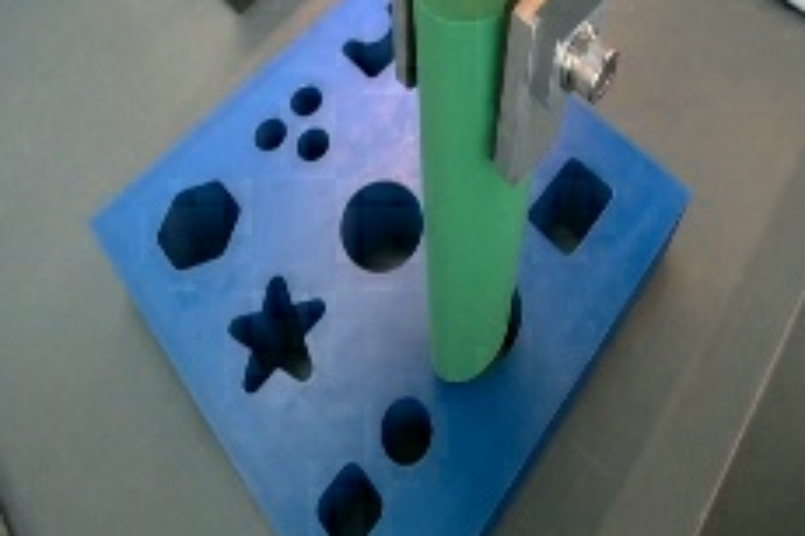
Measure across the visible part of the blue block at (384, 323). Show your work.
Physical size: about 23.4 cm
Endpoints: (153, 170), (547, 431)
Size in the image = sqrt((547 - 153)^2 + (431 - 170)^2) = 473 px
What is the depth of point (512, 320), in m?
0.281
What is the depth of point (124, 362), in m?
0.310
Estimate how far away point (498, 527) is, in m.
0.268
